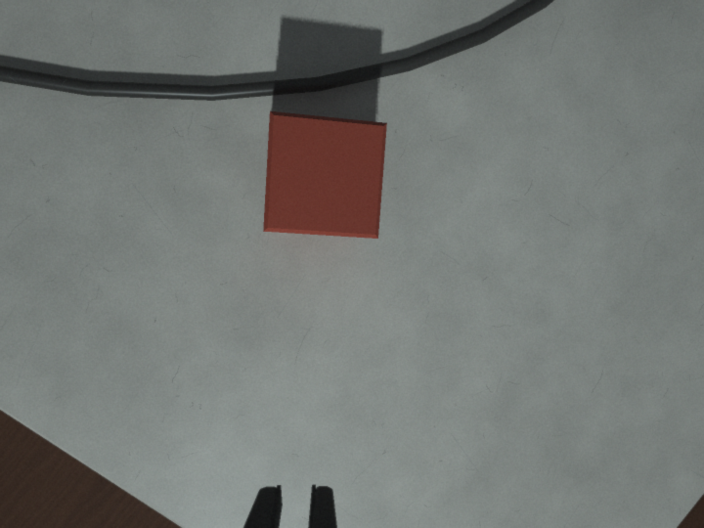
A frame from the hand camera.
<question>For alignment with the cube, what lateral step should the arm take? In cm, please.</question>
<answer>0.1 cm right</answer>
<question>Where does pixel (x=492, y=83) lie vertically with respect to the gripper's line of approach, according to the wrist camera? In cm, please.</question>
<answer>6.2 cm up</answer>
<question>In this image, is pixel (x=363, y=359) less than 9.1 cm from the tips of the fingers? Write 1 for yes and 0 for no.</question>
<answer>0</answer>
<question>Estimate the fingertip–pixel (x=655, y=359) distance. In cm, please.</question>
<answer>22.6 cm</answer>
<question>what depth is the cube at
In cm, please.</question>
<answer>18.1 cm</answer>
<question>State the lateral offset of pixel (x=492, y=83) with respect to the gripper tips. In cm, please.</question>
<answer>7.2 cm right</answer>
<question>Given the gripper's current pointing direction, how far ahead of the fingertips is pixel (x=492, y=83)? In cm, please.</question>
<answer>16.9 cm</answer>
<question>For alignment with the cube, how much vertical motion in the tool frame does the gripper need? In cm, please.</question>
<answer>3.5 cm up</answer>
